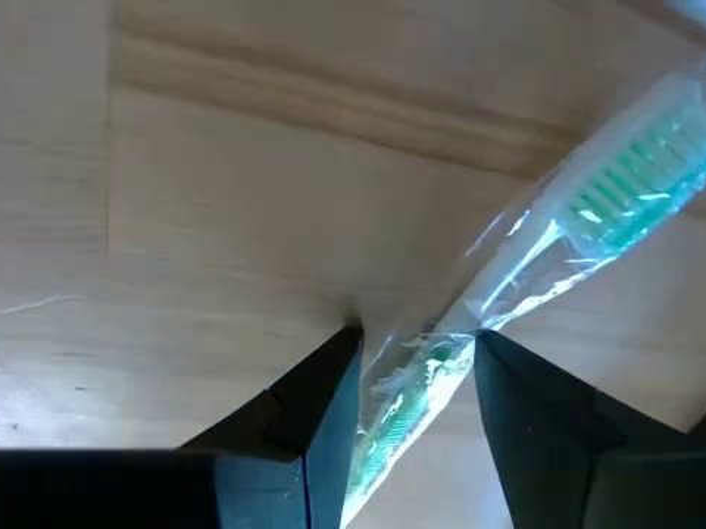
distance from fingertips to the wrapped brush at x=558, y=243? Use a full sentence.
The straight-line distance between the gripper tips and the wrapped brush at x=558, y=243 is 40 mm.
